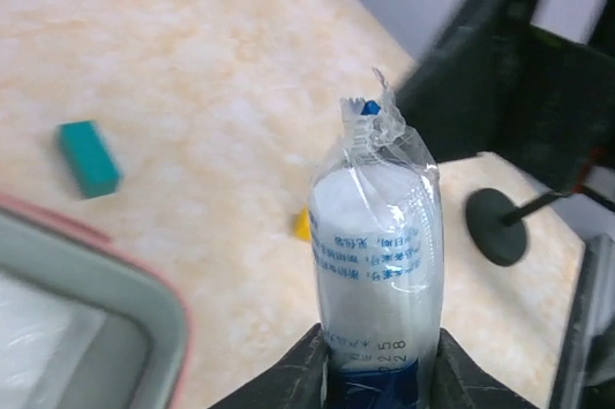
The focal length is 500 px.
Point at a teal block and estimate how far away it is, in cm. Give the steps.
Pixel: (80, 141)
Endpoints: (71, 123), (106, 194)
Span in pixels = sqrt((106 - 71)**2 + (194 - 123)**2) = 79 px
True span ~ 5.6 cm
Distance from the camera = focal length * true span / span in pixels = 500 * 5.6 / 79 = 35.4 cm
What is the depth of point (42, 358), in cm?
30.2
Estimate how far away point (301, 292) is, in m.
0.458
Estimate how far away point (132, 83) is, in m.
0.432
